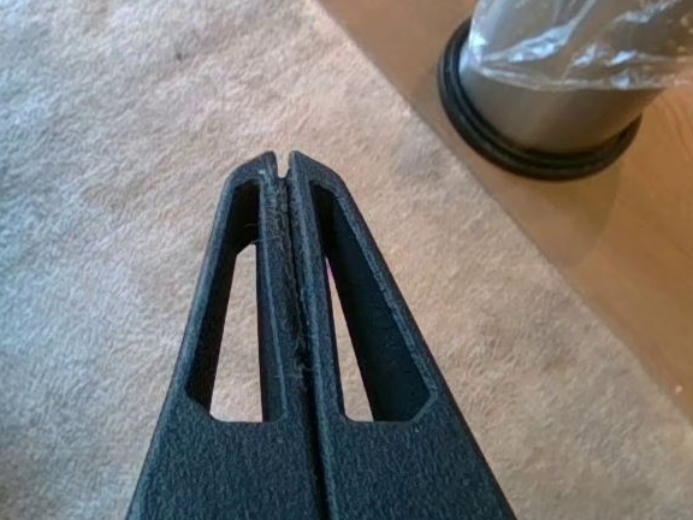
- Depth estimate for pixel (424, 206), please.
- about 86.5cm
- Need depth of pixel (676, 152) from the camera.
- about 95.1cm
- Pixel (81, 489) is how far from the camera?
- about 69.0cm
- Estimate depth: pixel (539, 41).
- about 68.1cm
